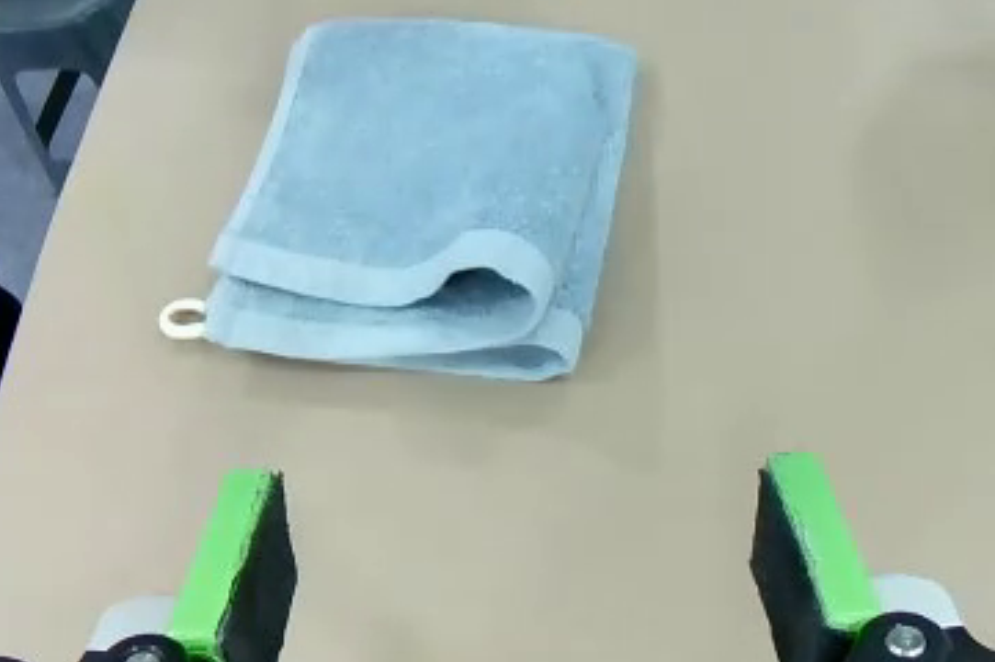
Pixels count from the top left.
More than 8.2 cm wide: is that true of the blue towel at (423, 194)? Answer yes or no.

Yes

